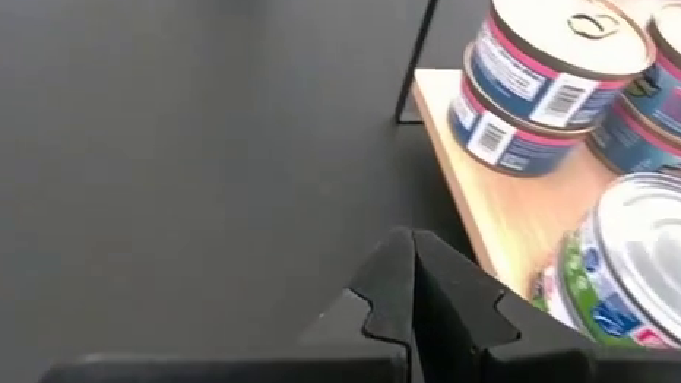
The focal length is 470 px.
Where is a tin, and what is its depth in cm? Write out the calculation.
Pixel: (561, 53)
Opposite edges: (481, 28), (632, 79)
Size in pixels = sqrt((632 - 481)^2 + (79 - 28)^2) = 159 px
Physical size ≈ 7.9 cm
Distance from the camera = focal length * physical size / size in pixels = 470 * 7.9 / 159 = 23.4 cm
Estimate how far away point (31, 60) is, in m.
0.319
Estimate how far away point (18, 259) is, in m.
0.233
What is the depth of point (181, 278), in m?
0.246
